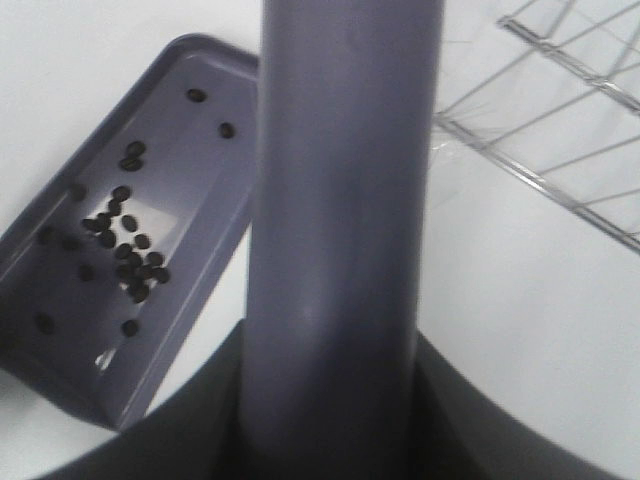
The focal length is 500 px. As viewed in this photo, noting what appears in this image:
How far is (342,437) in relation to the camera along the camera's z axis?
0.260 ft

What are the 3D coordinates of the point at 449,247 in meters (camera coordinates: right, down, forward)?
(0.080, 0.015, 0.309)

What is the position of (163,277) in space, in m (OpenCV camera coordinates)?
(-0.088, 0.031, 0.281)

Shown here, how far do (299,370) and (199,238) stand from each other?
0.709 feet

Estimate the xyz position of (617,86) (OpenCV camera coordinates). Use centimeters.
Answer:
(19.6, -9.0, 33.3)

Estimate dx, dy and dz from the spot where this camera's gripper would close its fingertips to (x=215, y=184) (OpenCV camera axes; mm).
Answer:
(-61, -53, 168)

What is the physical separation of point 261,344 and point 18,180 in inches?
9.69

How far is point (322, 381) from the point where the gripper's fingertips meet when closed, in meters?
0.042

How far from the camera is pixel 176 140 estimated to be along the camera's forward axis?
0.286 meters

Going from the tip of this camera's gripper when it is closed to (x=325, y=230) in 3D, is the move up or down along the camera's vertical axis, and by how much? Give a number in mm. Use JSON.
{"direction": "up", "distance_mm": 30}

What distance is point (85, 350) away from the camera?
0.274 m

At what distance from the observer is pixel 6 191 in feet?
0.892

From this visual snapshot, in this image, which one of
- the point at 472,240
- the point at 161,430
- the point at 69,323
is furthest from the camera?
the point at 472,240

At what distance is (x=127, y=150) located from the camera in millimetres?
282

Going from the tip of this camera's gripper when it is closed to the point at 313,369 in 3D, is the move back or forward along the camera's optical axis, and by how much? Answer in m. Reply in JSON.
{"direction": "back", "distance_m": 0.041}

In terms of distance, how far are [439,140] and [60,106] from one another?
22.0cm

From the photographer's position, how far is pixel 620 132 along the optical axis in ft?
1.089

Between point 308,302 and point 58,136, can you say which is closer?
point 308,302

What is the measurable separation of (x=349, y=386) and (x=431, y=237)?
23.7 cm

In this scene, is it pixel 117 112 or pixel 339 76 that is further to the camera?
pixel 117 112

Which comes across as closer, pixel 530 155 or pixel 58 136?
pixel 58 136

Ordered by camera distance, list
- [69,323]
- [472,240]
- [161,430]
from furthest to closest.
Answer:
[472,240] > [69,323] > [161,430]

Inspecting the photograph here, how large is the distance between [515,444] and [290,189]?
0.162ft

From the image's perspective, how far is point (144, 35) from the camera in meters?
0.287

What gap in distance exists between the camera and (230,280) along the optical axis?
28.7 centimetres

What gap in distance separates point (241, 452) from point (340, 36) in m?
0.063

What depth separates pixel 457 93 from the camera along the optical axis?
31.4cm
